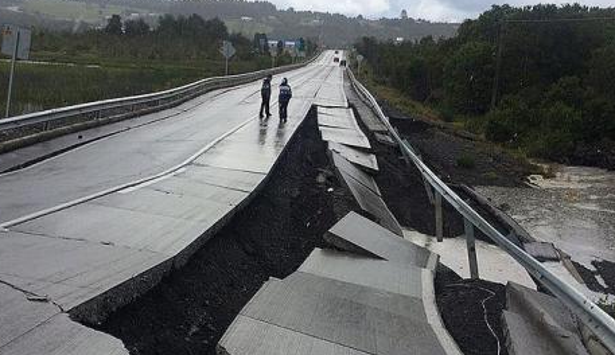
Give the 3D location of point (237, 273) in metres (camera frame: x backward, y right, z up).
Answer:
(-8.40, -0.86, -1.19)

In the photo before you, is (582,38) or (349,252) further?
(582,38)

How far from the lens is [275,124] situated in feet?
79.0

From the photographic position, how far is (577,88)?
44215mm

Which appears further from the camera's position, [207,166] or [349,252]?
[207,166]

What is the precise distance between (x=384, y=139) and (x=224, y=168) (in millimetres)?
11311

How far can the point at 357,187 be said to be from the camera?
1418 cm

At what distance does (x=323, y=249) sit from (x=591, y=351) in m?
3.70

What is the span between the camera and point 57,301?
5630mm

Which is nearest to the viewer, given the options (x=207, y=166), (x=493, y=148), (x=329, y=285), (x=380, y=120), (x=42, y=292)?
(x=42, y=292)

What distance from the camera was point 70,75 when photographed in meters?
34.9

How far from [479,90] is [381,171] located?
131ft

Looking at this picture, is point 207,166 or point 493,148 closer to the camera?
point 207,166

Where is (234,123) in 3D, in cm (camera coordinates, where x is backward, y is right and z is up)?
(-2422, -257, 193)

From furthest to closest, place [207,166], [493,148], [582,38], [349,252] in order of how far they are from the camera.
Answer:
[582,38]
[493,148]
[207,166]
[349,252]

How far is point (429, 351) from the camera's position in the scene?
5.55 m

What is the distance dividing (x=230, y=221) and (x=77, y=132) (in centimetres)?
1071

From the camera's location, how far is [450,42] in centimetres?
7641

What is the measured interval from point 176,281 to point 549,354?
3.71 metres

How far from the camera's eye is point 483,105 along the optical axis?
5700 centimetres

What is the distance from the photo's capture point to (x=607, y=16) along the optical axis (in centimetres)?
6273

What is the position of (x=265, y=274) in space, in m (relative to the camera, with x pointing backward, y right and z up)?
(-8.93, -0.55, -1.28)

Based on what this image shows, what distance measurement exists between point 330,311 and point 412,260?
3020mm
